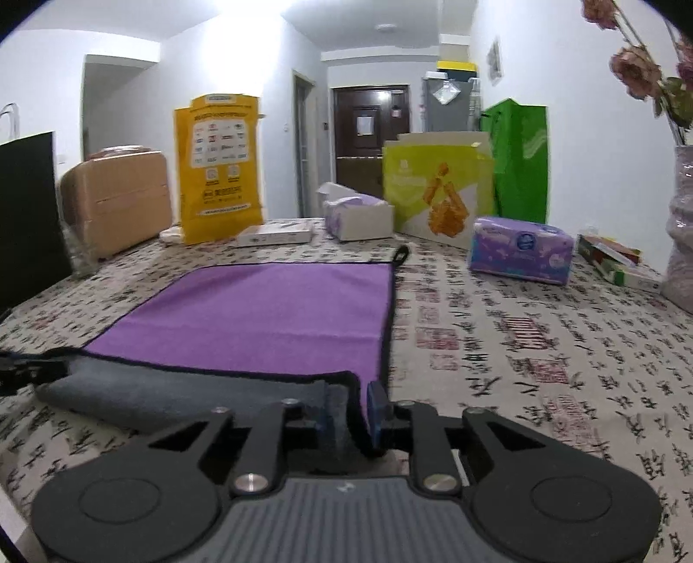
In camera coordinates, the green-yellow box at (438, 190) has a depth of 48.3cm.
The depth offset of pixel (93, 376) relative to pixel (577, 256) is -29.6cm.
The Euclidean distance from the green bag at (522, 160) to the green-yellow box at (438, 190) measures 16.2cm.
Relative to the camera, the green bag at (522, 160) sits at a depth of 43.6cm.
